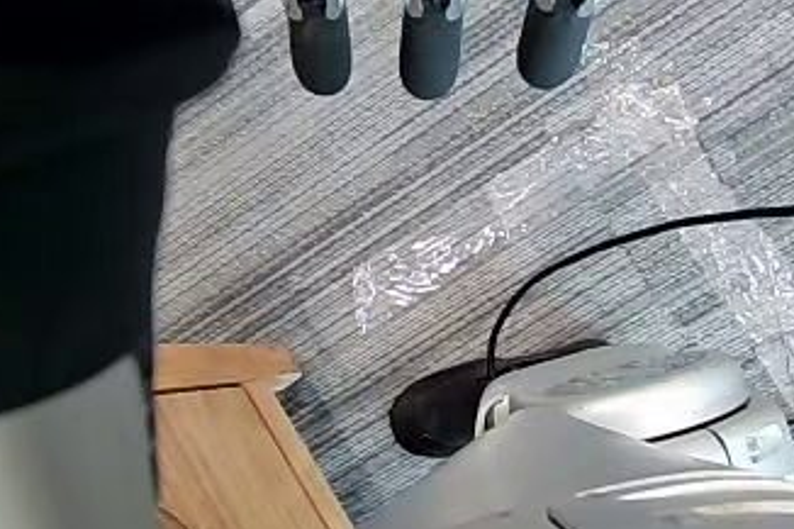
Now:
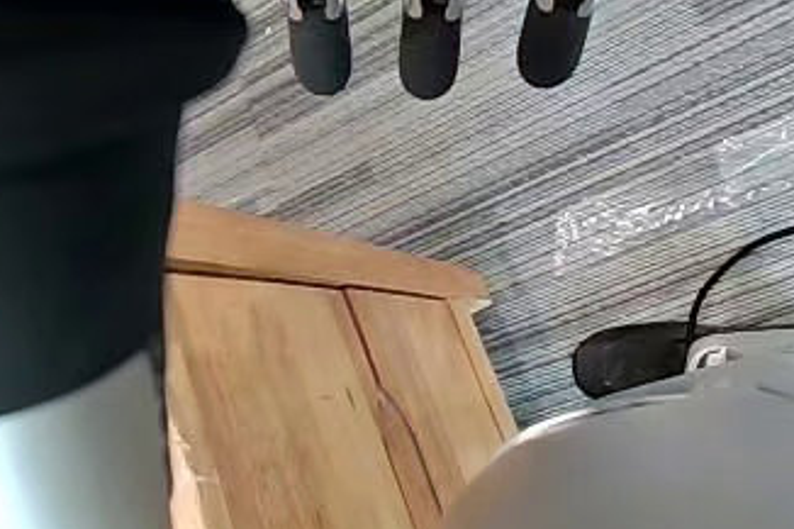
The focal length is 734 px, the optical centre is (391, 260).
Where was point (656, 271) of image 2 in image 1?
[454, 314]
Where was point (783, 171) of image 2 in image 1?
[548, 201]
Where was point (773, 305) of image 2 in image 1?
[562, 328]
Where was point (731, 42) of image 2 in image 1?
[482, 86]
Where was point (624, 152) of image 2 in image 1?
[405, 202]
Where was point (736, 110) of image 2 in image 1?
[499, 149]
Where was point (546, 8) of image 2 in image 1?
on the gripper
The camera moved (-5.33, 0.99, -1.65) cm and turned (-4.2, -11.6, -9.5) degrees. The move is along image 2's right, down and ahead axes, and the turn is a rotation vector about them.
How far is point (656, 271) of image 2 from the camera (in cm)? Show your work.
Match in image 1: (454, 314)
Lens distortion: small
Without the rotation = (454, 314) rotated by (4.2, 11.6, 9.5) degrees = (602, 284)
Disparity in x = 602 - 656 = -54 px
Pixels from centre = 602 - 391 = 211 px
Depth = (focal length * move right - pixels from centre * move ahead) / disparity = (734 * (-5.33) - 211 * (-1.65)) / (-54) = (-3912.22 - (-348.15)) / (-54) = -3564.07 / (-54) = 66.0 cm
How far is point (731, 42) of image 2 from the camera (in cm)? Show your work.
Match in image 1: (482, 86)
Lens distortion: small
Without the rotation = (482, 86) rotated by (4.2, 11.6, 9.5) degrees = (677, 49)
Disparity in x = 677 - 731 = -54 px
Pixels from centre = 677 - 391 = 286 px
Depth = (focal length * move right - pixels from centre * move ahead) / disparity = (734 * (-5.33) - 286 * (-1.65)) / (-54) = (-3912.22 - (-471.9)) / (-54) = -3440.32 / (-54) = 63.7 cm
